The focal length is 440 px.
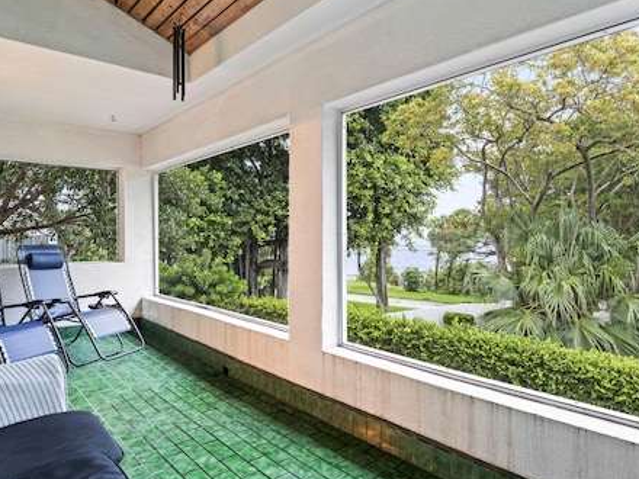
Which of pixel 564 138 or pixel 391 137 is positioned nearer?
pixel 564 138

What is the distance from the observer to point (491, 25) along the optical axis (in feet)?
7.61

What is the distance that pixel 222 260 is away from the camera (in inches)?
198

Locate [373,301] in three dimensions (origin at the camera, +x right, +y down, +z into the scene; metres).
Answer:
(0.39, 0.46, 3.27)

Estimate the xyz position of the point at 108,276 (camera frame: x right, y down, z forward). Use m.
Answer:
(-2.91, 0.51, 5.93)

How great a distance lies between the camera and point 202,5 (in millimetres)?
3519

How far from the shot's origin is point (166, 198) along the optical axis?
6.34m

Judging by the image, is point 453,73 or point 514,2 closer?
point 514,2

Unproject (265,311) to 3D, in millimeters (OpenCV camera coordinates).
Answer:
(-536, 701, 4267)

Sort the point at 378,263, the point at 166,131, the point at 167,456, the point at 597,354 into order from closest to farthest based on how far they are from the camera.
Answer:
the point at 597,354, the point at 167,456, the point at 378,263, the point at 166,131

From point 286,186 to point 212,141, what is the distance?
1.15 metres

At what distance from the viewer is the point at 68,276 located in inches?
207

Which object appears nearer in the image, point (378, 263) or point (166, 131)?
point (378, 263)

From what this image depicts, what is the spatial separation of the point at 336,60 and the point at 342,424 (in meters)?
2.56

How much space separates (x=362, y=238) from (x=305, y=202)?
1.71 ft

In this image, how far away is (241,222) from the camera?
4710 millimetres

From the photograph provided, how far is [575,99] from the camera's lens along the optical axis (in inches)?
88.7

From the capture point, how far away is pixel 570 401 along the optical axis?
223cm

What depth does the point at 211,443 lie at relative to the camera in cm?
286

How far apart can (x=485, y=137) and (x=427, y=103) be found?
49 centimetres

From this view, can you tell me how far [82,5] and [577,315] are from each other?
168 inches

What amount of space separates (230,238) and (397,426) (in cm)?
287

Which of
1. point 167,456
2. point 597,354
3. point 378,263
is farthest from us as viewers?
point 378,263
